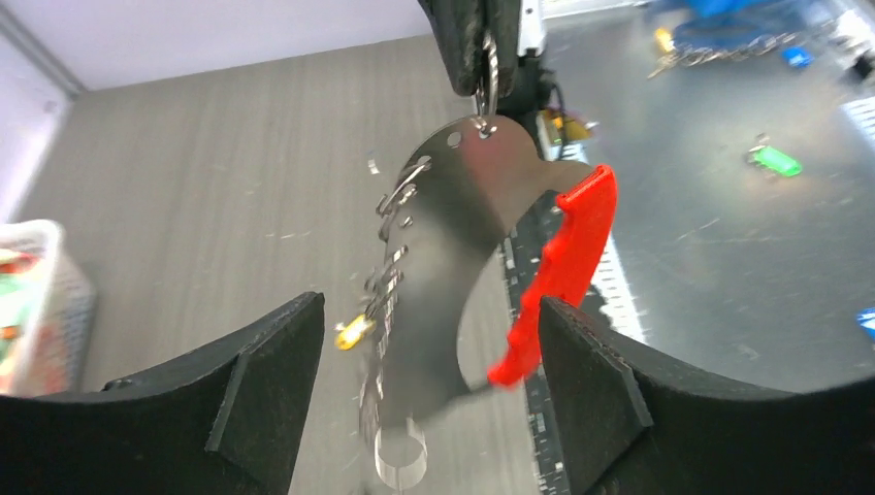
1. How far left or right of the fingertips is the yellow-tagged key at (354, 332)? Answer in cm. Round it. Number only. Positive means left.
9
